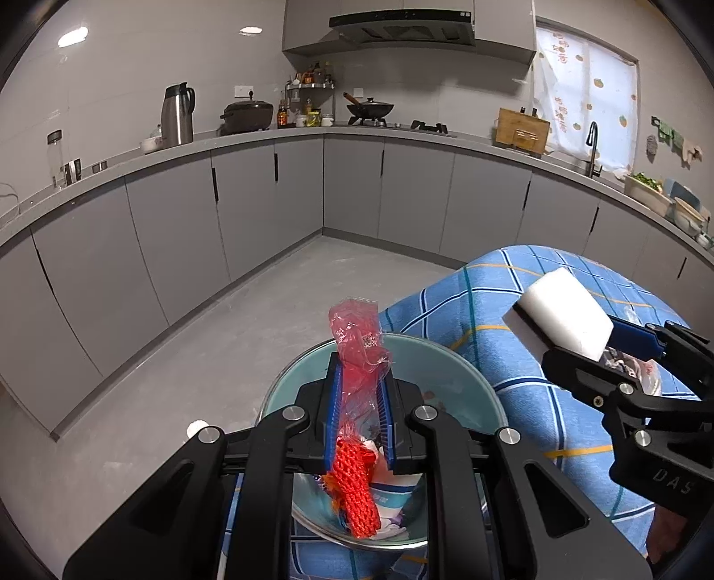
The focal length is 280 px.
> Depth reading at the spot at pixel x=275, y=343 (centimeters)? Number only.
108.4
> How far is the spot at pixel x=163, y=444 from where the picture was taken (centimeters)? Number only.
64.0
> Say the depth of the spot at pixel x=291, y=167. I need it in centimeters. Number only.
137.9
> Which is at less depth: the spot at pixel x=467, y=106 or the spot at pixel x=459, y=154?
spot at pixel x=459, y=154
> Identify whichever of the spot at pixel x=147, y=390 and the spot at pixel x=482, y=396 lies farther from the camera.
spot at pixel x=147, y=390
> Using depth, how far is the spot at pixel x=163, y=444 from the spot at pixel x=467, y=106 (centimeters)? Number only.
243.9
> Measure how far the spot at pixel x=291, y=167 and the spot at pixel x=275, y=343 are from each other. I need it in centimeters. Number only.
95.0
